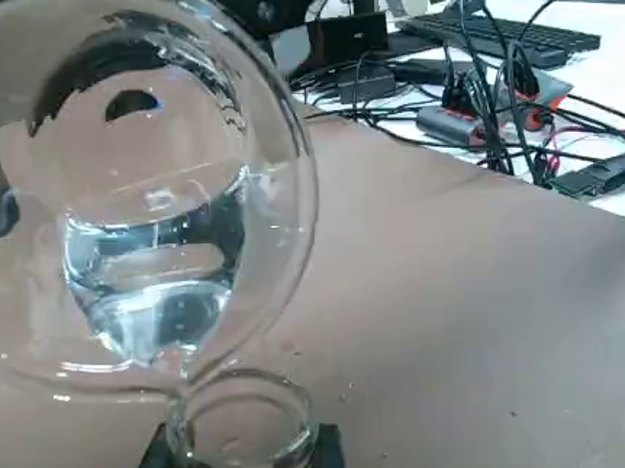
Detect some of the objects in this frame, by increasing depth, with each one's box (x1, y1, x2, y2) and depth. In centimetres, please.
black keyboard: [396, 10, 600, 68]; 83.3 cm
black power adapter: [338, 62, 396, 104]; 83.6 cm

